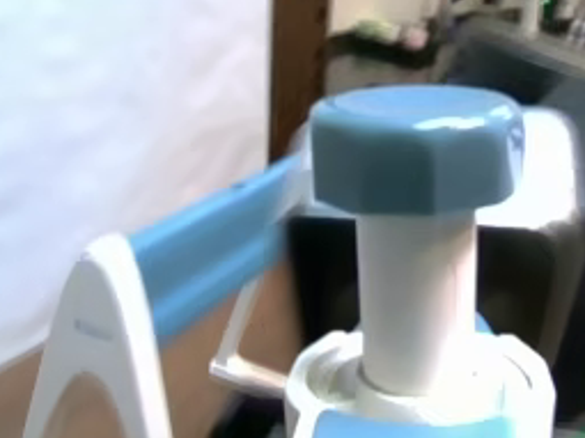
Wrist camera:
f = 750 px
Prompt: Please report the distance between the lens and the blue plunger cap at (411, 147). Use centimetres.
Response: Approx. 7 centimetres.

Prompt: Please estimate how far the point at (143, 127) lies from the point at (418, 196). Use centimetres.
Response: Approx. 86 centimetres.

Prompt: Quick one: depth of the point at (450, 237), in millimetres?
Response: Approx. 71 millimetres.

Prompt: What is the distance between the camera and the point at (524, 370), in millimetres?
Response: Approx. 82 millimetres.

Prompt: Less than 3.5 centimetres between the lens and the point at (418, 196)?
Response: No.

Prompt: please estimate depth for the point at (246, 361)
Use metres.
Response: Approx. 0.84 metres.

